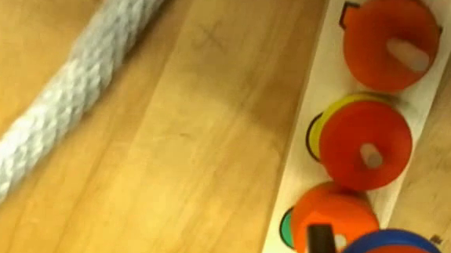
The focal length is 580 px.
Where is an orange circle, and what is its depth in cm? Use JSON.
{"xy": [331, 205], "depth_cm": 23.7}
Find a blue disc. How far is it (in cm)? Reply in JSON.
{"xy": [390, 236], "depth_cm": 17.1}
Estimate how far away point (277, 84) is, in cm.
24.5
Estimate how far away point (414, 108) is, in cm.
25.1
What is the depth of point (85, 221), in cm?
26.5
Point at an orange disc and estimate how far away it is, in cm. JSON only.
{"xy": [365, 137], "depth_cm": 22.3}
